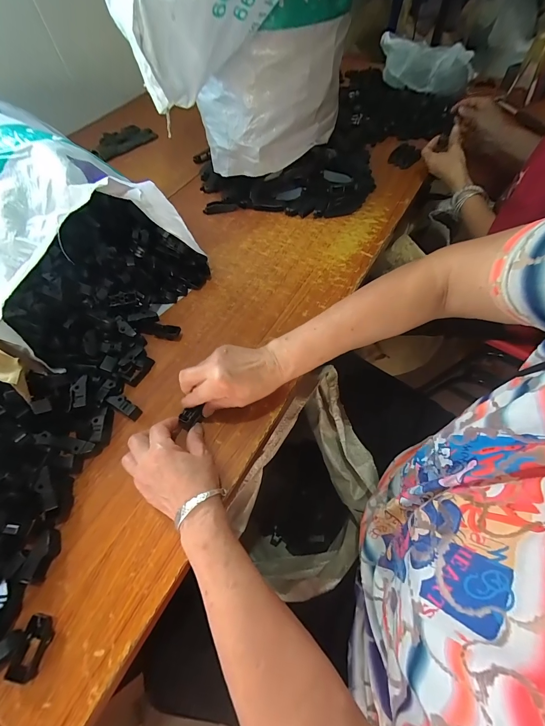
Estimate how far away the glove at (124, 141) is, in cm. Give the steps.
Endpoints: (92, 153), (148, 128)
Actual size ≈ 17.6 cm
Size in pixels = √((148 − 92)² + (153 − 128)²) = 61 px
Focal length ≈ 300 px
Distance = focal length × actual size / size in pixels = 300 × 17.6 / 61 = 86.6 cm
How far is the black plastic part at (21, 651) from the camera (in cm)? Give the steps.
Endpoints: (40, 613), (11, 682)
Actual size ≈ 7.4 cm
Size in pixels = √((40 − 11)² + (682 − 613)²) = 75 px
Distance = focal length × actual size / size in pixels = 300 × 7.4 / 75 = 29.6 cm
